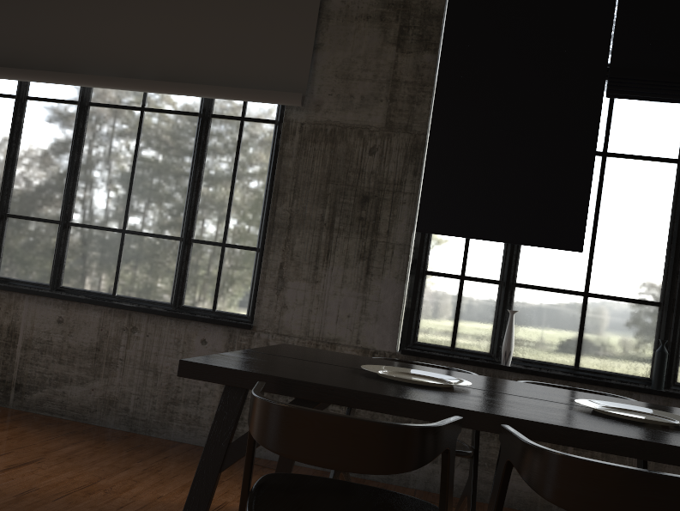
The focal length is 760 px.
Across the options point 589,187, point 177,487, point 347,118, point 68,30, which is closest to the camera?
point 177,487

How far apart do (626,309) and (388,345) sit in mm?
1731

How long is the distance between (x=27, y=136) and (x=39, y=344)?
1804 millimetres

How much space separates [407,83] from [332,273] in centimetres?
156

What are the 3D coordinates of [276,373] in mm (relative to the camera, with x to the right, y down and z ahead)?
(-257, 475, 3068)

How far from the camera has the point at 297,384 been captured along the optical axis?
2.95 metres

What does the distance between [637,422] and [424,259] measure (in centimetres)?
274

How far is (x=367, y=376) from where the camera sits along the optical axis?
11.3 feet

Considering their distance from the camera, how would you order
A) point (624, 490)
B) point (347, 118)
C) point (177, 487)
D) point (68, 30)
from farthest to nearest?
1. point (68, 30)
2. point (347, 118)
3. point (177, 487)
4. point (624, 490)

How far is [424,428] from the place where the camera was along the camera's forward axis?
7.79ft

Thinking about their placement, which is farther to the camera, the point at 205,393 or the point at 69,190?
the point at 69,190

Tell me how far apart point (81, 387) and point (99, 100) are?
2411 mm

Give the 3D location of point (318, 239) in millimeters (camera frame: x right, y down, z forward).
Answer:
(-166, -126, 5883)

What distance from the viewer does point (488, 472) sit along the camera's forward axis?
5.51 metres

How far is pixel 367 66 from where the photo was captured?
5908 millimetres

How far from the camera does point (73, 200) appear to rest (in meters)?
6.42

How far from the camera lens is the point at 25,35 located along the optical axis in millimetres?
6475

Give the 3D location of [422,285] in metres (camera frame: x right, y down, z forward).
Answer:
(0.63, 0.23, 5.79)

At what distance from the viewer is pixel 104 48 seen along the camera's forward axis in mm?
6316

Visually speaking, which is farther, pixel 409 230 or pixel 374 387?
pixel 409 230

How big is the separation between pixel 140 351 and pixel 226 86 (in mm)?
2239

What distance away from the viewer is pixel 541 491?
7.51ft

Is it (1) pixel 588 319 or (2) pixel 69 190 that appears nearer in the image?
(1) pixel 588 319
